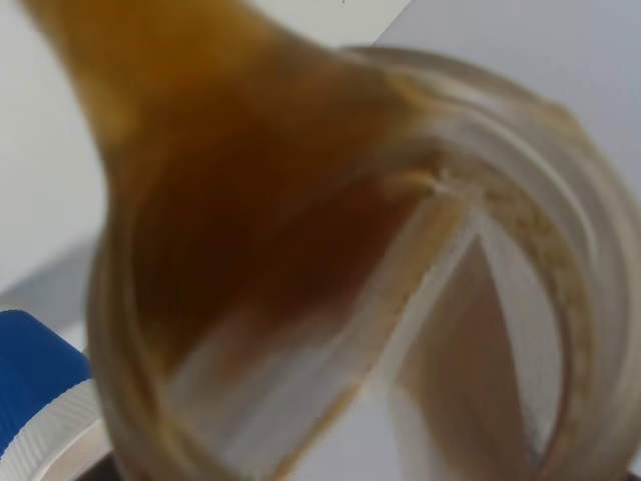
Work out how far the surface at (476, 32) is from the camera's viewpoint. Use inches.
23.3
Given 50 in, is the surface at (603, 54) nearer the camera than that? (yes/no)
Yes
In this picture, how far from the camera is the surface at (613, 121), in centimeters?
54.1
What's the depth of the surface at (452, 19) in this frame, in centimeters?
59.7
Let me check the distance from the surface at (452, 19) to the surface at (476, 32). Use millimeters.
27
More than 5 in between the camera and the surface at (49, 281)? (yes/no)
Yes
